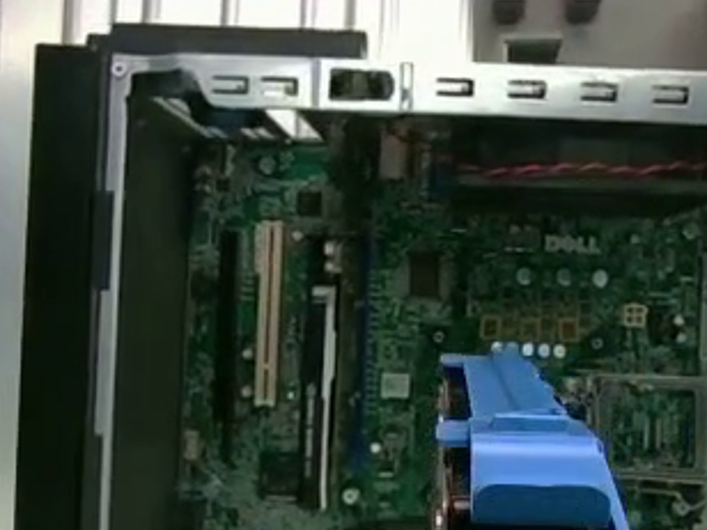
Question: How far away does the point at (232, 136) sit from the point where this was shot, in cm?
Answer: 42.8 centimeters

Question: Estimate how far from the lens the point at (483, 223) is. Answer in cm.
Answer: 43.1 centimeters

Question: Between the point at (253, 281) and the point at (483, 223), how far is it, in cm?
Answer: 11.2 centimeters

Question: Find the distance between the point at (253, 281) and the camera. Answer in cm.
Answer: 43.8 centimeters

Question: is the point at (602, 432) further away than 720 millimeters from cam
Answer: no

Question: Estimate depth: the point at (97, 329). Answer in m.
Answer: 0.291 meters

